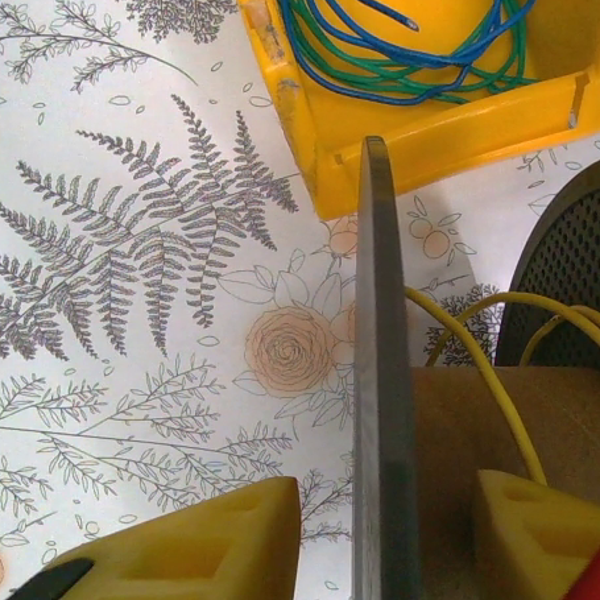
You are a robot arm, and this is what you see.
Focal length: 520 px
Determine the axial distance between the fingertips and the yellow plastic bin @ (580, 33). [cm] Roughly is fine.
14cm
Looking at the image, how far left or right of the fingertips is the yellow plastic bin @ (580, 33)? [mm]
right 72mm
